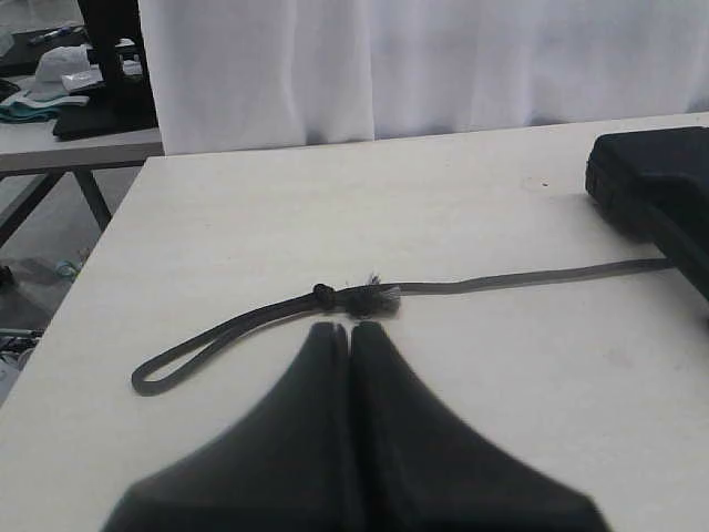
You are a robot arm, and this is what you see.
Measure the spot at (622,417) to the knot near (324,295), straight line. [inches] Format: JSON
Answer: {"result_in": 8.1}
Between the case and the spot at (501,410), what's closest to the camera? Format: JSON
Answer: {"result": "spot at (501,410)"}
